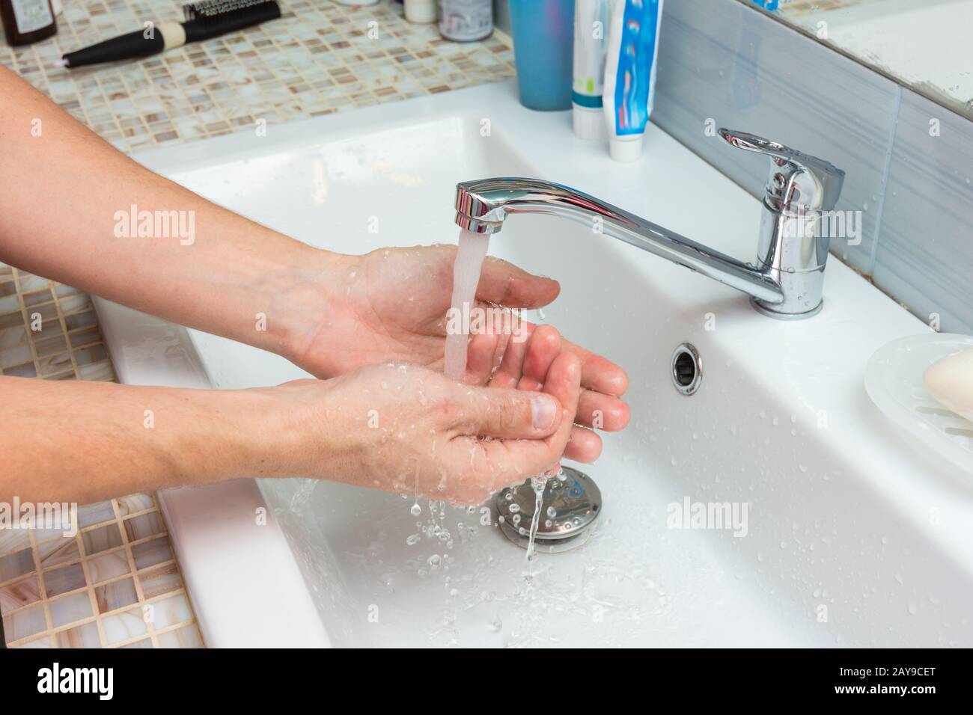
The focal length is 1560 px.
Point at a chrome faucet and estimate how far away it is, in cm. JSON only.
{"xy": [778, 238], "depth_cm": 97.6}
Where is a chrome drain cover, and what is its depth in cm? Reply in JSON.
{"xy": [555, 508], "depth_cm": 106.7}
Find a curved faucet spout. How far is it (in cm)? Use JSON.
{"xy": [608, 222], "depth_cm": 91.5}
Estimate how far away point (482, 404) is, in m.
0.918
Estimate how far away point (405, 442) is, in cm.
90.2
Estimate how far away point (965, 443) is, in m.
0.871
